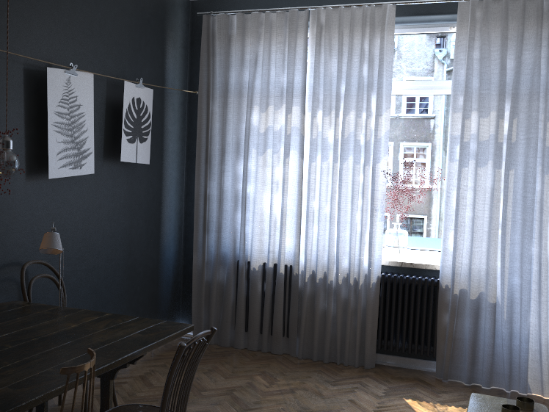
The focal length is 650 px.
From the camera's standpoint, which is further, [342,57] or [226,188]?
[226,188]

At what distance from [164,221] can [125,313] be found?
885 millimetres

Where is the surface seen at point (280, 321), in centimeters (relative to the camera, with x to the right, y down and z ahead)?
(4, 94, 528)

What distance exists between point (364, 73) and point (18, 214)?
272 centimetres

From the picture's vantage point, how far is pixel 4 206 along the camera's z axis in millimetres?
3655

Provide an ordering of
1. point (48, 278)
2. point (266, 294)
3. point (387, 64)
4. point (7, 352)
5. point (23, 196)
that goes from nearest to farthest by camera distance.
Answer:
point (7, 352)
point (23, 196)
point (48, 278)
point (387, 64)
point (266, 294)

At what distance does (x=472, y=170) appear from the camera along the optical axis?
4.78m

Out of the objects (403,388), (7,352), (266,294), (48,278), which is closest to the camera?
(7,352)

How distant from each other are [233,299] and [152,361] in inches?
34.5

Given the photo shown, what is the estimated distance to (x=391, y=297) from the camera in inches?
202

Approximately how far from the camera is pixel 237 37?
17.5ft

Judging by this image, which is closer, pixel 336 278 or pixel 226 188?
pixel 336 278

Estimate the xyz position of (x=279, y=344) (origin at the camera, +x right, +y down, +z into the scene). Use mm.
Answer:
(38, 1128, 5307)

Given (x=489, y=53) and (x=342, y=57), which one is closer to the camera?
(x=489, y=53)

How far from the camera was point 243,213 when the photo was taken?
536 centimetres

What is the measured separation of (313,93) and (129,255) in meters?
1.89

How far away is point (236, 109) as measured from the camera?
17.6 ft

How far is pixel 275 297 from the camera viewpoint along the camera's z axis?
17.3ft

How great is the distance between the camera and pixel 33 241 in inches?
154

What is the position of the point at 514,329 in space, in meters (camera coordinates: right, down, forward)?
(1.71, 0.88, 4.70)

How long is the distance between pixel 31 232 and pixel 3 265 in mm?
289

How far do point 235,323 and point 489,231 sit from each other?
2.14m

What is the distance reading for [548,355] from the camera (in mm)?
4622
